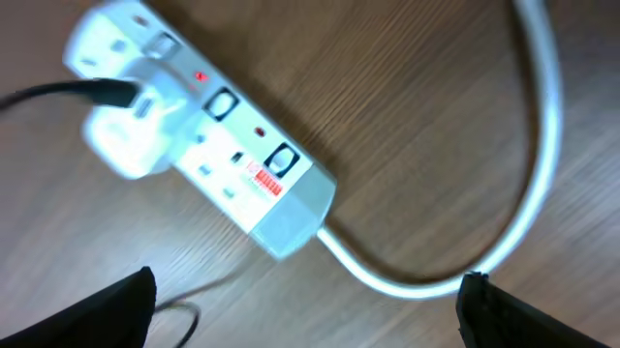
lateral move to align with the socket at (209, 135) = 67 mm left.
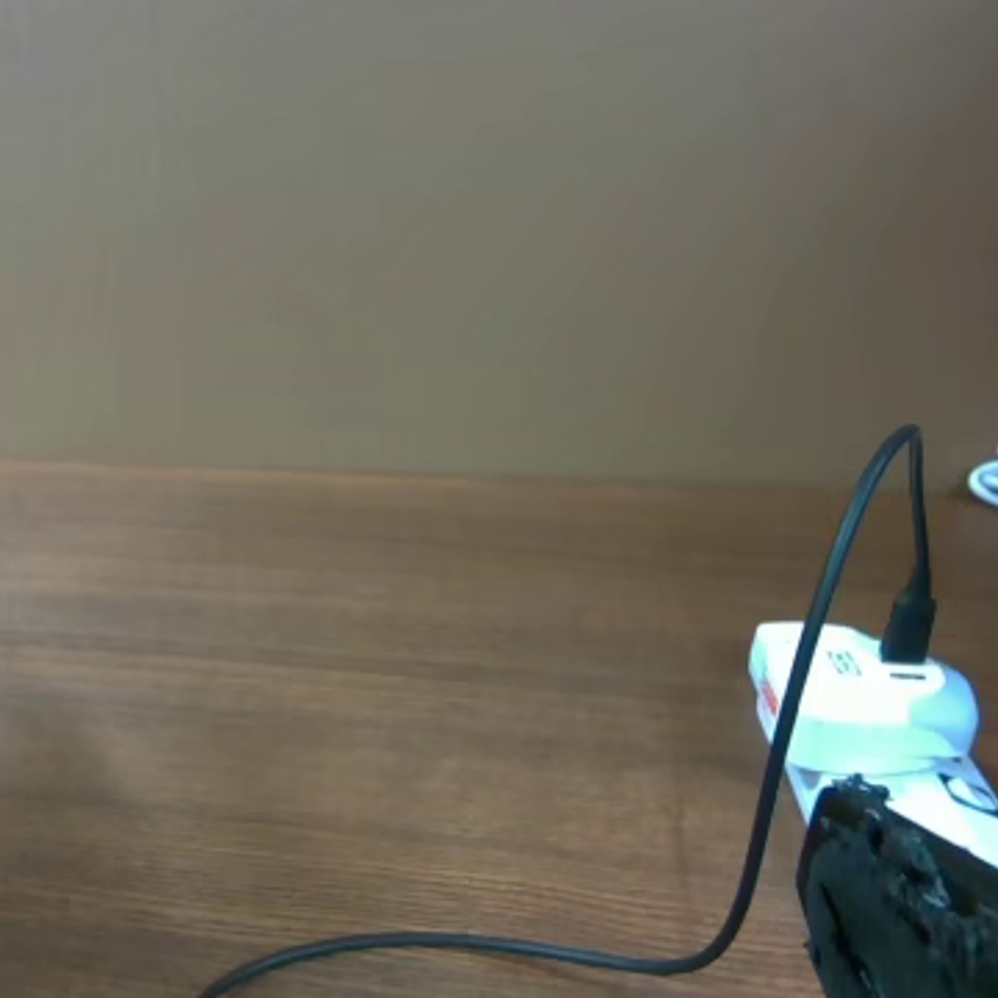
lateral move to align with the socket at (869, 705) = 178 mm right.
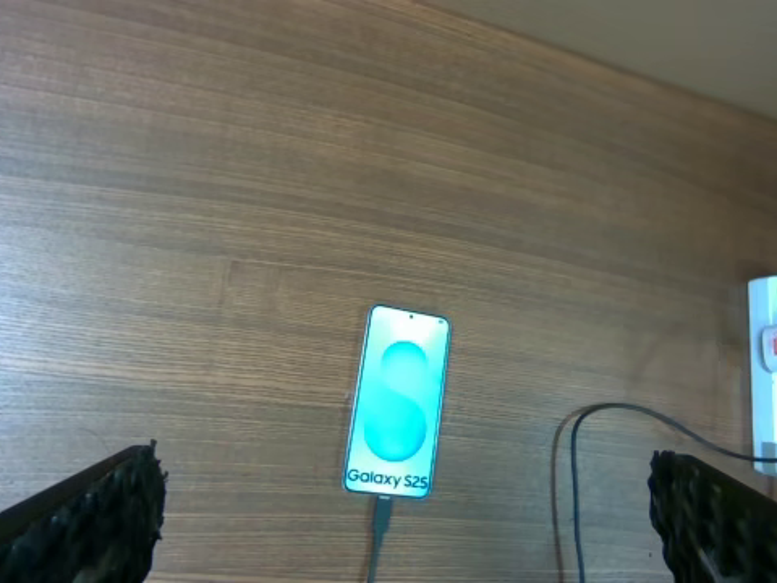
lateral move to align with the port at (387, 497) = 23 mm left.
